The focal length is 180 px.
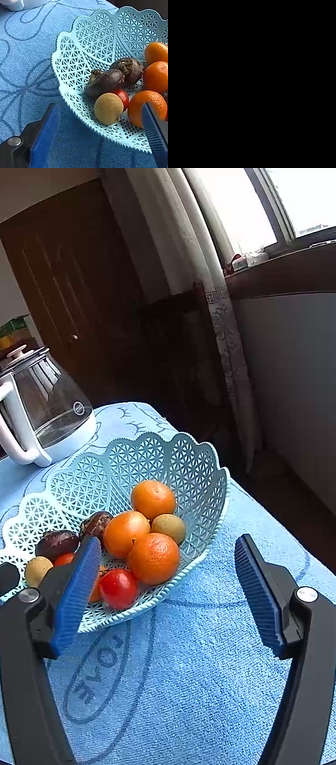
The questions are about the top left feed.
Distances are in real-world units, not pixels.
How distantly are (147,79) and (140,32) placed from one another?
9.5 centimetres

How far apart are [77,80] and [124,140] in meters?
0.088

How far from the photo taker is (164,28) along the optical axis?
0.804 feet

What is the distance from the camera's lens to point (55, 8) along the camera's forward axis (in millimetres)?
340

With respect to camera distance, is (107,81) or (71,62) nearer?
(107,81)

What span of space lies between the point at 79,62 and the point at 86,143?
0.095 m

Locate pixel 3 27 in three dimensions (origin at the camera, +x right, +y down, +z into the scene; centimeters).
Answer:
(-14.6, -9.6, 28.6)

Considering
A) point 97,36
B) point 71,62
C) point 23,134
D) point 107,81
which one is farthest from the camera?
point 97,36

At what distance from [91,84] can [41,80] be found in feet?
0.239

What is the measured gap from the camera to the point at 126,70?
0.198 metres

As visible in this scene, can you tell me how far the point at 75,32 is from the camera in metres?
0.215

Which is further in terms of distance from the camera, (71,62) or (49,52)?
(49,52)

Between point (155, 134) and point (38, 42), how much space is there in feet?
0.737

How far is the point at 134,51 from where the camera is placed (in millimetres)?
256

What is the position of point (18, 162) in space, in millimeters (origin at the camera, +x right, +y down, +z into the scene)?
(-30, 36, 72)

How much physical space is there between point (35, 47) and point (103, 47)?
10.1cm

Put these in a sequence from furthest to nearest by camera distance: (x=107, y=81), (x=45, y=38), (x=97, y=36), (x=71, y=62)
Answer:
(x=45, y=38)
(x=97, y=36)
(x=71, y=62)
(x=107, y=81)

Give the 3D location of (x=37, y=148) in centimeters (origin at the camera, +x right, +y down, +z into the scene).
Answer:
(-2.2, 3.1, 8.1)

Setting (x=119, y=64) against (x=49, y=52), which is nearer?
(x=119, y=64)

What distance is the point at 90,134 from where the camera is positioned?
7.02 inches

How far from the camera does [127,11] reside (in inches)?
9.67

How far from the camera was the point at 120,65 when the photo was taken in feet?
0.667

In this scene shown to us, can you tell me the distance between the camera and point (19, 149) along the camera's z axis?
78mm
